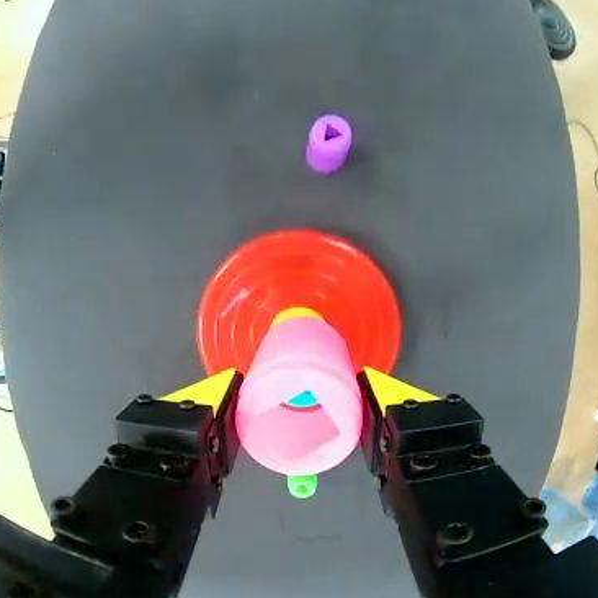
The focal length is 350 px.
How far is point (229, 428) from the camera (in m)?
0.088
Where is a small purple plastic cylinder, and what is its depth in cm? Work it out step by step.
Location: (329, 138)
Endpoints: (308, 137), (348, 151)
Apparent size = √((348 − 308)² + (151 − 137)²) = 42 px
True size ≈ 3.2 cm
Depth = focal length × true size ÷ apparent size = 350 × 3.2 ÷ 42 = 26.7 cm
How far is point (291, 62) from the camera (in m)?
0.303
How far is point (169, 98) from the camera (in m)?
0.298
